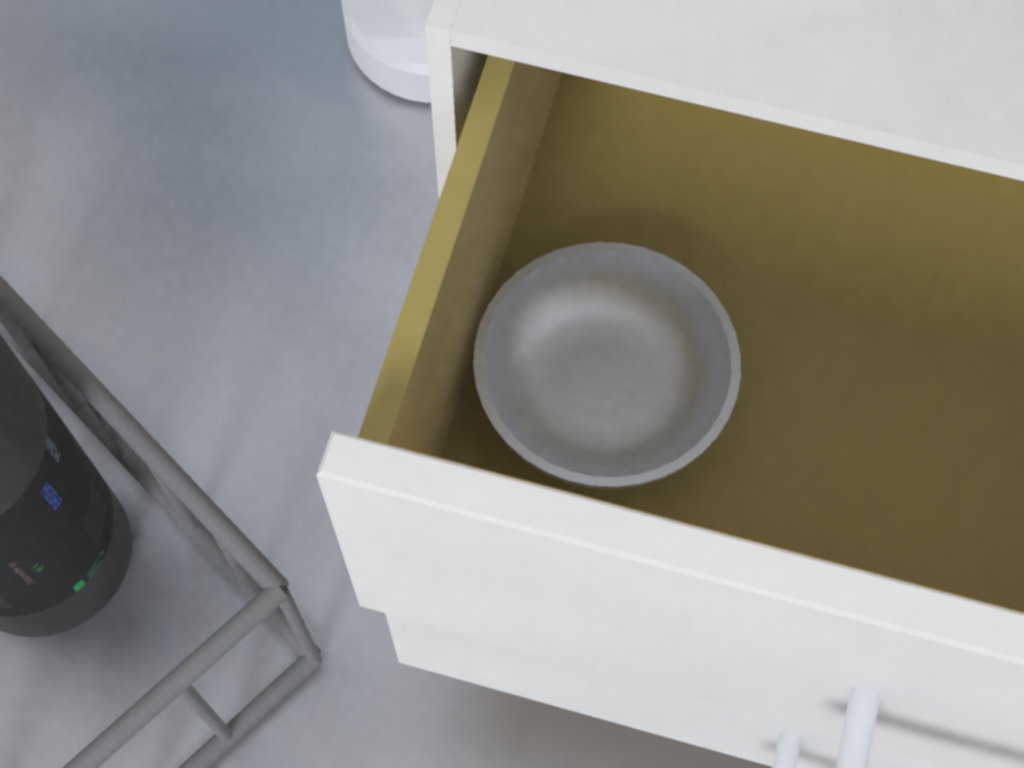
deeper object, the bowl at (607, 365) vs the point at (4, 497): the point at (4, 497)
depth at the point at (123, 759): 730 mm
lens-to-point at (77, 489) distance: 673 mm
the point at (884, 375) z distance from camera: 510 mm
